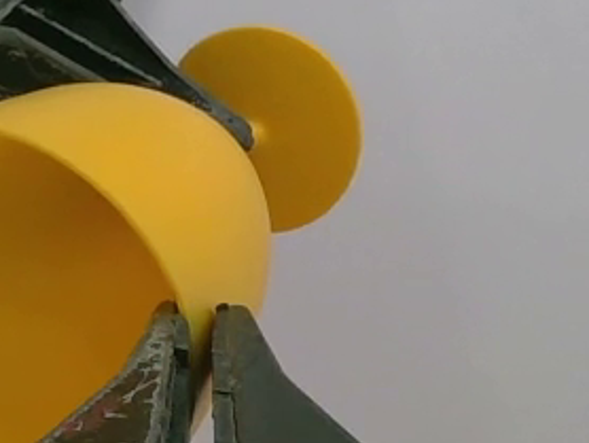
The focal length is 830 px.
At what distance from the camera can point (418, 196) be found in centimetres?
62.5

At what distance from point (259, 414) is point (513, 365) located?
0.513 metres

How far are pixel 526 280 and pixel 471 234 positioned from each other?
0.050 meters

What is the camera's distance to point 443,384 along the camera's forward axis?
0.592 meters

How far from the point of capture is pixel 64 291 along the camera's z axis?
0.193m

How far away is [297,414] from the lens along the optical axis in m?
0.095

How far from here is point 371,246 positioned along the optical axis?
0.632 metres

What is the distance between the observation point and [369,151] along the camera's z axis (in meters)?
0.646

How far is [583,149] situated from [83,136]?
0.501 m

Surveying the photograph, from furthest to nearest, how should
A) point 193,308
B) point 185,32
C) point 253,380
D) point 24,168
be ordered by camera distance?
point 185,32
point 24,168
point 193,308
point 253,380

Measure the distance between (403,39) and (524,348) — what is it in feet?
0.820

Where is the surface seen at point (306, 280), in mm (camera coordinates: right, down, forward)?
(8, 46, 646)

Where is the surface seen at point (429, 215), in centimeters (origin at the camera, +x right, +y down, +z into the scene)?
(9.8, -0.5, 62.0)

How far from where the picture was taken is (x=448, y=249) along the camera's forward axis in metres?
0.610

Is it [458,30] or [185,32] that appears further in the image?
[185,32]

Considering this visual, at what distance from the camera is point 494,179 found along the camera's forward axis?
23.85 inches

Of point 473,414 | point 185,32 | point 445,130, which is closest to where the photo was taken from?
point 473,414

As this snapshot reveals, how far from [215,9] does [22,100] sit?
0.591 metres

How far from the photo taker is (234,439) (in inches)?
3.49

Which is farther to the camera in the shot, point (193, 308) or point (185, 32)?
point (185, 32)

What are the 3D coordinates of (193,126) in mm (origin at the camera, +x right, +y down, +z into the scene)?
(-22, -20, 175)

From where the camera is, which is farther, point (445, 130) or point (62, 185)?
point (445, 130)

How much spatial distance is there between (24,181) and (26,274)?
0.022 metres
